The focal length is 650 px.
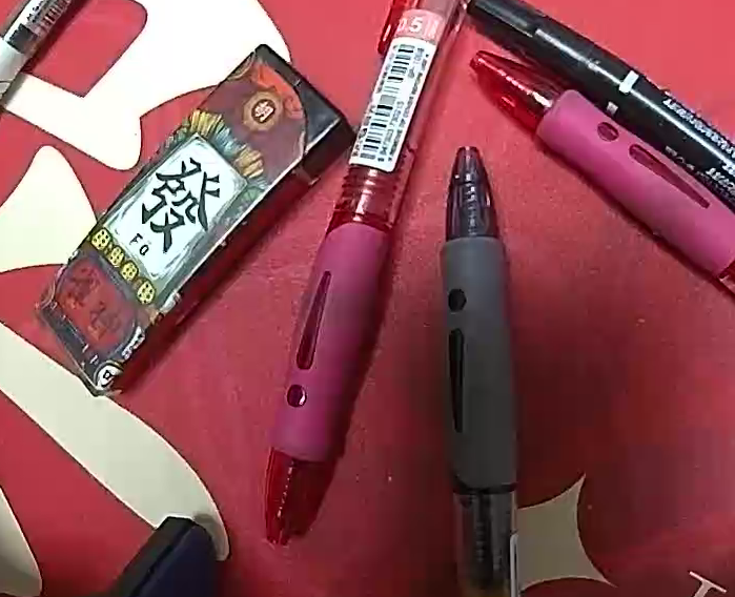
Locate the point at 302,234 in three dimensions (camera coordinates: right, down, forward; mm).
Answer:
(-22, -21, 212)

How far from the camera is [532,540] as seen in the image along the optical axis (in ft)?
0.633

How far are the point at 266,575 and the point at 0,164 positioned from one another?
193 millimetres

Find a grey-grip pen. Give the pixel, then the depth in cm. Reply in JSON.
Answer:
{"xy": [482, 378], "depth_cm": 18.0}

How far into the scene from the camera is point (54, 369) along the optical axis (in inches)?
8.87

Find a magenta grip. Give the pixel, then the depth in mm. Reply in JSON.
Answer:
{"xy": [331, 330], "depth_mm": 193}

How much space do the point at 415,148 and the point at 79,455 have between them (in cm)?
16.3

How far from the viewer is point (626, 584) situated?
0.185m

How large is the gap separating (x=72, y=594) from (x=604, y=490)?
205 millimetres

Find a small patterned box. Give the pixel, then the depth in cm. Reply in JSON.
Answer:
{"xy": [191, 220], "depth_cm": 20.2}

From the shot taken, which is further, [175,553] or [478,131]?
[478,131]

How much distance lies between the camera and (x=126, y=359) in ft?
0.667

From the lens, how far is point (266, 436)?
0.209 meters

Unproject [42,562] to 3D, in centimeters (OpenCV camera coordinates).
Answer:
(-13.5, 10.1, 22.2)

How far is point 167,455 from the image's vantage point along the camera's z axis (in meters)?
0.215

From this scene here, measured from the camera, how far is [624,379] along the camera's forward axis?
19.1 centimetres

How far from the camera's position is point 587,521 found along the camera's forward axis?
0.190 meters

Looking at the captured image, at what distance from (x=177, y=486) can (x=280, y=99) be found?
5.26 inches

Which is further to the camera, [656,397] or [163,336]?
[163,336]
